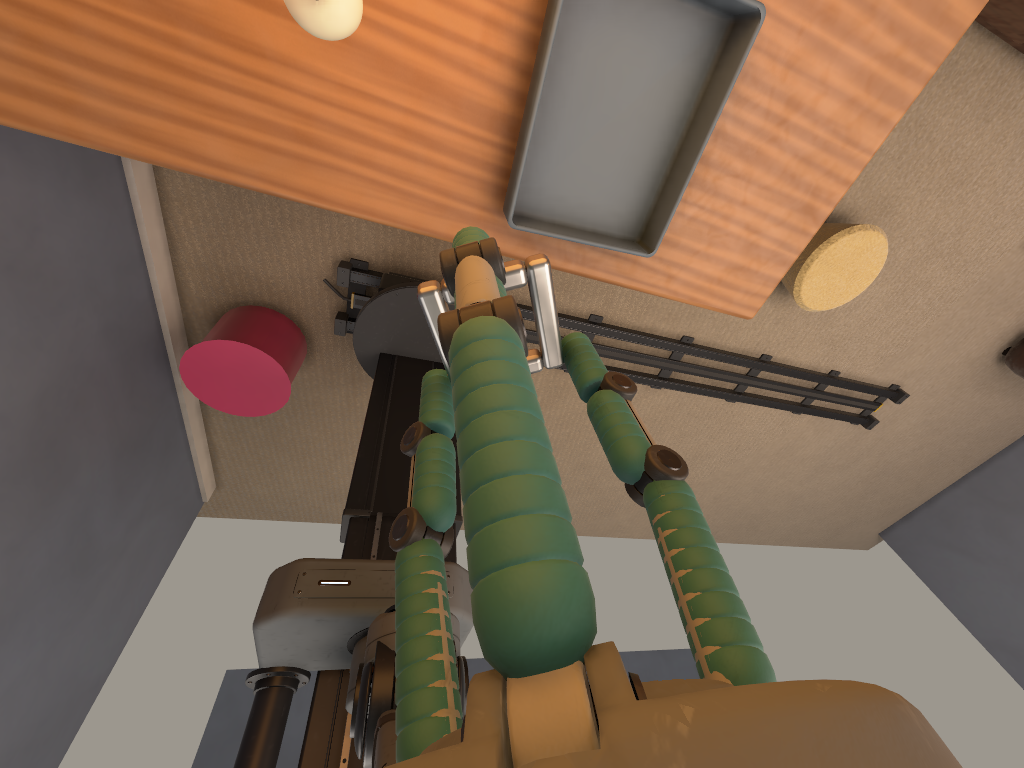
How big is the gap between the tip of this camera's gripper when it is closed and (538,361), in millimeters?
21

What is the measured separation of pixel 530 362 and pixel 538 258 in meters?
0.05

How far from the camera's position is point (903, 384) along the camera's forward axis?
2.17 m

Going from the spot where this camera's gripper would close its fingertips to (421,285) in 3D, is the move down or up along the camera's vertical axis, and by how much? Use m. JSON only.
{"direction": "up", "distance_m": 0.021}

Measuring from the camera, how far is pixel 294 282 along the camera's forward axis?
138.3 centimetres

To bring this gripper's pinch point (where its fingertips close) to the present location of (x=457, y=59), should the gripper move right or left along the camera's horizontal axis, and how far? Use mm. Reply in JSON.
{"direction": "left", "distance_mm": 53}

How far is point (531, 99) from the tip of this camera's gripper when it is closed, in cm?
38.3

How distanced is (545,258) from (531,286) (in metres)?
0.01

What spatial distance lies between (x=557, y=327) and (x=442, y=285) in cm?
5.3

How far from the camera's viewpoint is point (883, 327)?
189.0cm

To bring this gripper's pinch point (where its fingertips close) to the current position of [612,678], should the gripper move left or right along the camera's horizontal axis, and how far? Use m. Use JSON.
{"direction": "right", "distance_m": 0.016}

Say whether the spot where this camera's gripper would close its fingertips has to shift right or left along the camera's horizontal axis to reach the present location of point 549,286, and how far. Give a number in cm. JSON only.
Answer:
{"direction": "right", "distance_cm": 2.1}

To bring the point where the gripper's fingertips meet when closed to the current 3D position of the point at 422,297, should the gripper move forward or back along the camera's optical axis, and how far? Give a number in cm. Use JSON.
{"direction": "back", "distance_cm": 1.9}

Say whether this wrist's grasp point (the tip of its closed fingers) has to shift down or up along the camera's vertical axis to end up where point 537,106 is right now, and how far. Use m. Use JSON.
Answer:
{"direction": "up", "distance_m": 0.273}

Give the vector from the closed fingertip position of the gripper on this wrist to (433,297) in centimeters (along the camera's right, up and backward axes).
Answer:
(-2.5, 1.6, 1.9)

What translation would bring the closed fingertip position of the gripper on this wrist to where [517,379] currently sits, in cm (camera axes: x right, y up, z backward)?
(0.7, -1.7, 10.5)

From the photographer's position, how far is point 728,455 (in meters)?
2.36

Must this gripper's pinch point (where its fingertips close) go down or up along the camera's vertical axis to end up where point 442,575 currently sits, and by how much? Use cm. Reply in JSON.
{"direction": "down", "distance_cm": 7.8}

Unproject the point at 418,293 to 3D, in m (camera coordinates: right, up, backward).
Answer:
(-0.037, 0.036, -0.156)

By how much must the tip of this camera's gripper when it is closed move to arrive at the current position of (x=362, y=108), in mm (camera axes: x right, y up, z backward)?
(-161, 289, -265)
